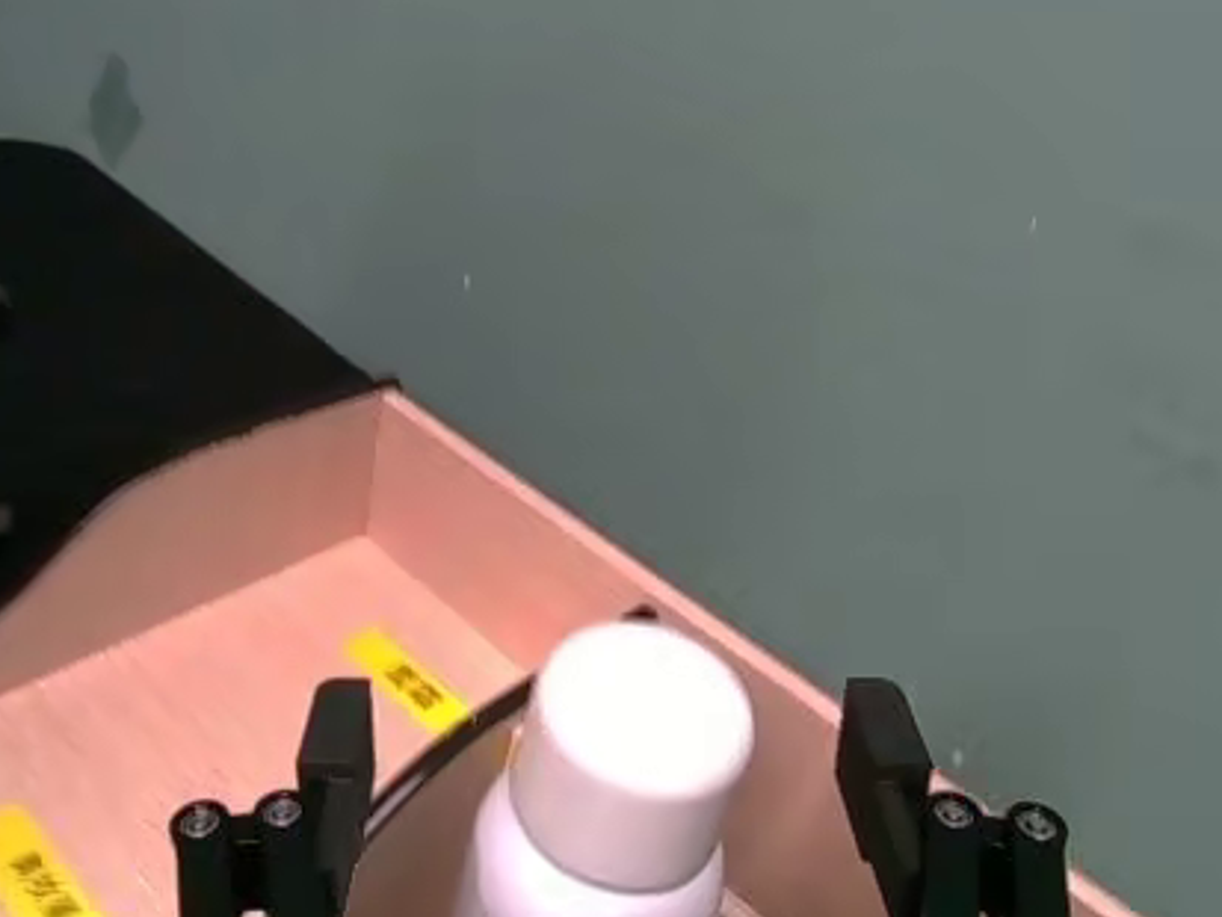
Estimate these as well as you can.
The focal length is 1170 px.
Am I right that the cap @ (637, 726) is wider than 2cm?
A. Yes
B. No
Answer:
A
